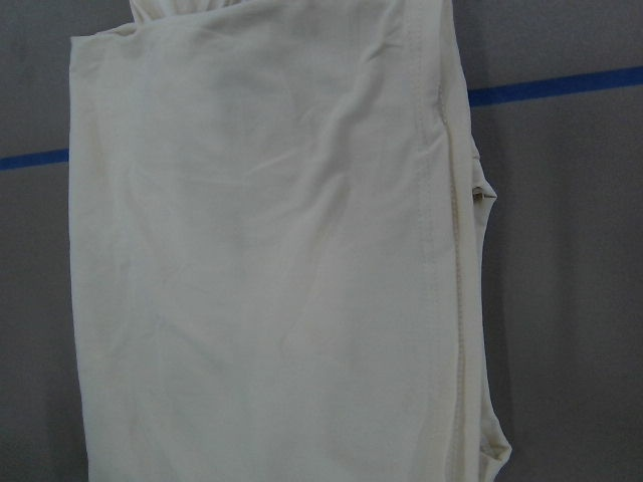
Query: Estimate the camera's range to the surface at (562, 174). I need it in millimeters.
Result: 265 millimeters
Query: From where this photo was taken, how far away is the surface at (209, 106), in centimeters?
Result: 33 centimeters
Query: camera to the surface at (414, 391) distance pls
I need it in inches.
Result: 11 inches
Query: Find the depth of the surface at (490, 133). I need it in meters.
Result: 0.28 meters
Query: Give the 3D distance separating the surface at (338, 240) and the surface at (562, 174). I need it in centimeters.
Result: 14 centimeters
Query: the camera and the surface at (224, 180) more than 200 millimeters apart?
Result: Yes
